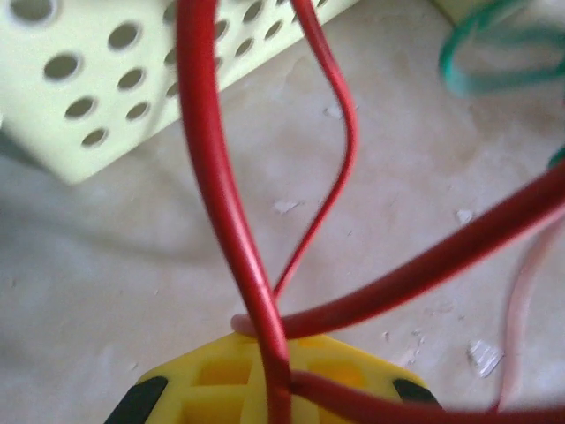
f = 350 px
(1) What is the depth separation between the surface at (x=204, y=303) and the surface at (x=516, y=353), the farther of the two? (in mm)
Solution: About 22 millimetres further away.
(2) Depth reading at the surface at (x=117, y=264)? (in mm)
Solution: 111 millimetres.
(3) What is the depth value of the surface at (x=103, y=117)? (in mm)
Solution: The camera is 94 millimetres from the surface at (x=103, y=117).
